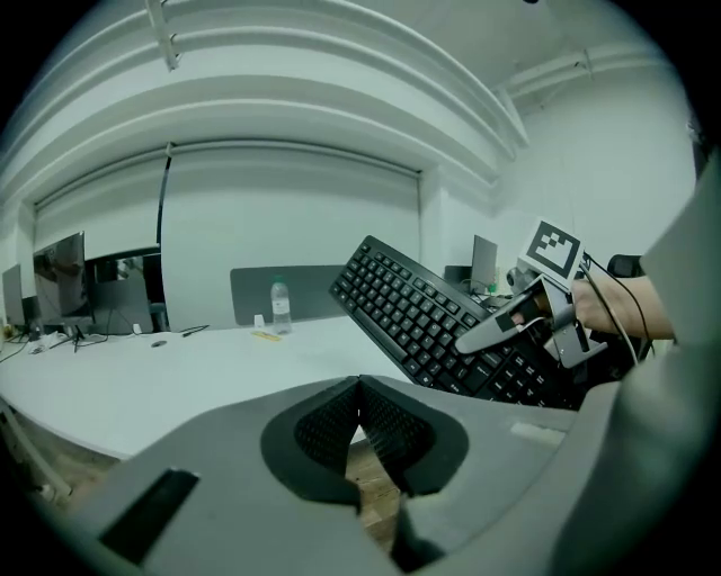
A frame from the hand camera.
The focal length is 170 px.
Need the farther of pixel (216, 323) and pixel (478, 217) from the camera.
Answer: Pixel (478, 217)
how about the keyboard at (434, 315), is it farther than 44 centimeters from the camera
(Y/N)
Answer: N
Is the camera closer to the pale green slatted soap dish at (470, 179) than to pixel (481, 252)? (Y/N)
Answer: Pale green slatted soap dish not found
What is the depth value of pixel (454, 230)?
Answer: About 122.8 centimeters
